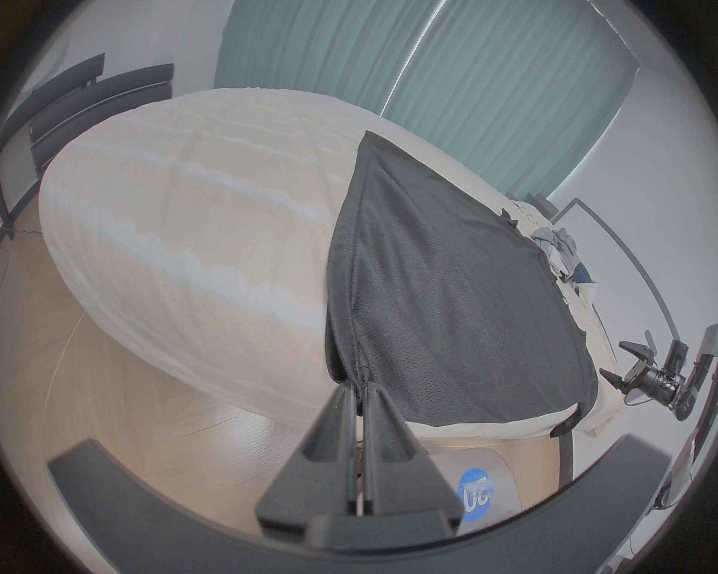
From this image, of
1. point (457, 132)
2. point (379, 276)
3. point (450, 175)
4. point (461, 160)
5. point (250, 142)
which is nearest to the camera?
point (379, 276)

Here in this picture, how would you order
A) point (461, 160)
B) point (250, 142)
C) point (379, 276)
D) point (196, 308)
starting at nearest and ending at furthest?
point (196, 308)
point (379, 276)
point (250, 142)
point (461, 160)

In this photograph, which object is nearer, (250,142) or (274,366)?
(274,366)

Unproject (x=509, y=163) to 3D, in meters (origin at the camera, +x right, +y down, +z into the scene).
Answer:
(1.307, -1.081, 1.238)

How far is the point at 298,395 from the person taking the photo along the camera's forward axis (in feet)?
0.356

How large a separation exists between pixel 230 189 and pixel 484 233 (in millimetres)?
343

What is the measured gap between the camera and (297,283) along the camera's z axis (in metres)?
0.105

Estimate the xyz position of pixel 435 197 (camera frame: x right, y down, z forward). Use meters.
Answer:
(0.117, -0.138, 0.268)

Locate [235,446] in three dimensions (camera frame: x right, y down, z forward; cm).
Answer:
(-27.1, 34.9, 30.8)

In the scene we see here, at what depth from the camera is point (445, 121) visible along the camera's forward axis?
44.46 inches

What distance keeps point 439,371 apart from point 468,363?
0.036m

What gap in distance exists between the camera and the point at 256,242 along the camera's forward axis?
4.18 inches

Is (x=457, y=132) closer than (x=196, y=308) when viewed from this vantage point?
No

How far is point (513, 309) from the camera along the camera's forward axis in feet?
0.675

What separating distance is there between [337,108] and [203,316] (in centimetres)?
82.8

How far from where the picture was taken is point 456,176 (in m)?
0.534

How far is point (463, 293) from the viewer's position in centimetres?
15.9

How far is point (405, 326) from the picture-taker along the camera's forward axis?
0.376ft

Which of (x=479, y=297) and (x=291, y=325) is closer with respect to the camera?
(x=291, y=325)

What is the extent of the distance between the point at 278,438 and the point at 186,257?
0.461 metres

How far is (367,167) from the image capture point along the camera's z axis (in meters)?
0.222

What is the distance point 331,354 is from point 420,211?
183 mm

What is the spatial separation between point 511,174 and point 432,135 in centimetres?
81.3
